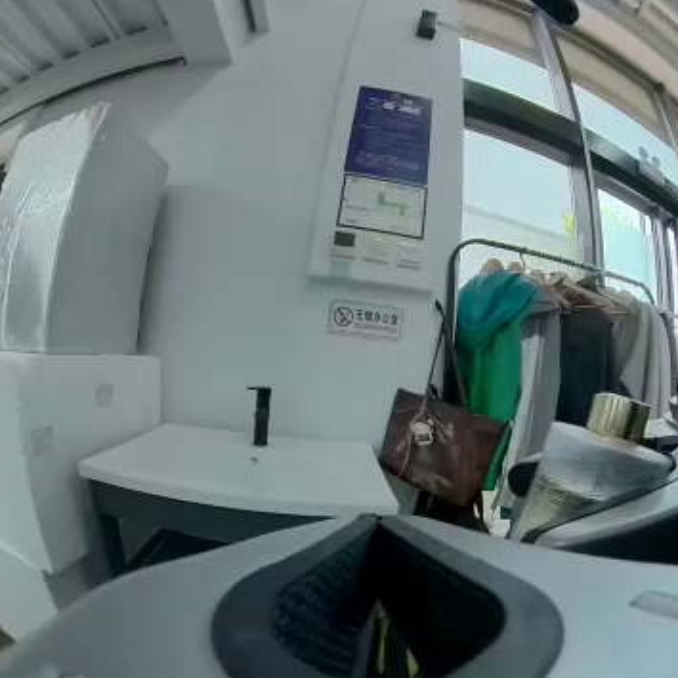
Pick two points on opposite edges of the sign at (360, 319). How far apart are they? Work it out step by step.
Real size ~ 24.4 cm
Endpoints: (328, 315), (400, 325)
Size in pixels = sqrt((400 - 328)**2 + (325 - 315)**2) = 73 px
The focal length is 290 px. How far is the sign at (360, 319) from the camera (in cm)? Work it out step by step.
Depth = focal length * real size / size in pixels = 290 * 24.4 / 73 = 96.9 cm
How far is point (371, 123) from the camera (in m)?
0.87
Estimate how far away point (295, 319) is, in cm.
92.2
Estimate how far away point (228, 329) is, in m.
0.89
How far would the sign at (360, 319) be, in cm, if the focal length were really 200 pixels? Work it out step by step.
Depth = focal length * real size / size in pixels = 200 * 24.4 / 73 = 66.8 cm
